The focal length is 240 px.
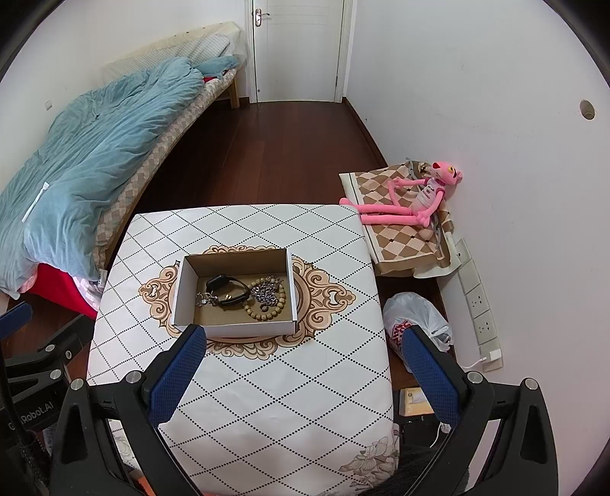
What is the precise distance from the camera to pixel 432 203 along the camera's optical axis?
0.675 meters

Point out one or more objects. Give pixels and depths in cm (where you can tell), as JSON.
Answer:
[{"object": "pink plush toy", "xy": [419, 195], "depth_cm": 75.0}, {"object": "beaded bracelet", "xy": [267, 311]}, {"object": "silver chain", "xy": [267, 292]}, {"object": "white plastic bag", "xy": [416, 317], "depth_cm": 69.4}, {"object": "blue quilt", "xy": [84, 160]}, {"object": "open white cardboard box", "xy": [179, 290], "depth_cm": 32.5}]

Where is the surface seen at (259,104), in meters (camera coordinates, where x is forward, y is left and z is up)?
(1.946, 0.433, 1.540)

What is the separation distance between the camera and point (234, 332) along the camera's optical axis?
32.5cm

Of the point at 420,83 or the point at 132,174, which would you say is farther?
the point at 420,83

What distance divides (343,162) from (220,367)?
1.370 metres

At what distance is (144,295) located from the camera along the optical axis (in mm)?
384

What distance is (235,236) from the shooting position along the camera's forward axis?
467 millimetres

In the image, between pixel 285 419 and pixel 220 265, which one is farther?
pixel 220 265

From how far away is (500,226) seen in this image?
48.1cm

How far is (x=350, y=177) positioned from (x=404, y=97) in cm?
56.5

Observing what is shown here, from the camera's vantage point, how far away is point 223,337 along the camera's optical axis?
35.2 centimetres

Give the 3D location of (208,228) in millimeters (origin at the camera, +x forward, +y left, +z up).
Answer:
(477, 204, 67)

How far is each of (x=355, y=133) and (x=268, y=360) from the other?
1789 millimetres

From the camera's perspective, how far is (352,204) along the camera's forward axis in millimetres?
821

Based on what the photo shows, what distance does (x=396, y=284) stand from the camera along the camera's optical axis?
86.2 centimetres

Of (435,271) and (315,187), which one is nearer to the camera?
(435,271)

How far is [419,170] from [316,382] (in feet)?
2.866
